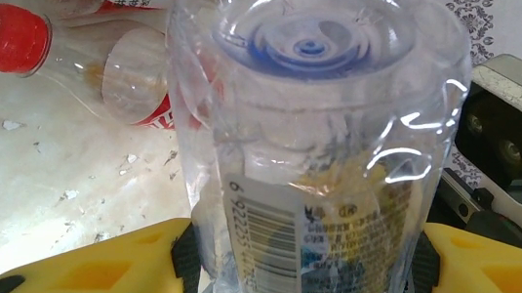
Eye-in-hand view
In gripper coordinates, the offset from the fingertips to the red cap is 12.7 cm left, 2.3 cm up and 9.2 cm forward.
